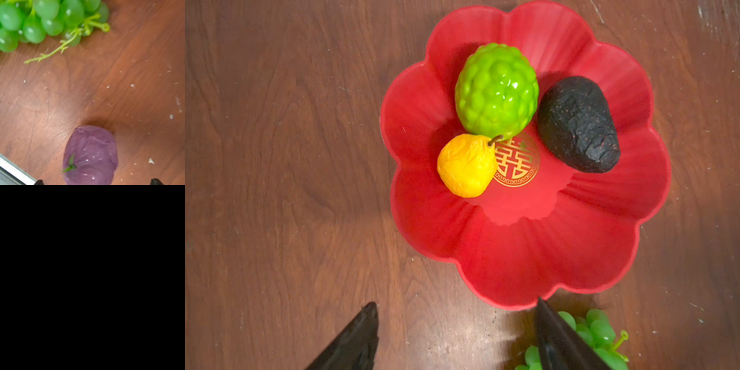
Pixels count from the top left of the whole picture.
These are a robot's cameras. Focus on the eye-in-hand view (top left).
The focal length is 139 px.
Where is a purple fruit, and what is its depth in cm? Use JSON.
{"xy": [90, 158], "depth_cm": 11.7}
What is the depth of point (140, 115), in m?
0.163
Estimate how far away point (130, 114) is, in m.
0.163
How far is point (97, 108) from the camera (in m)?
0.163
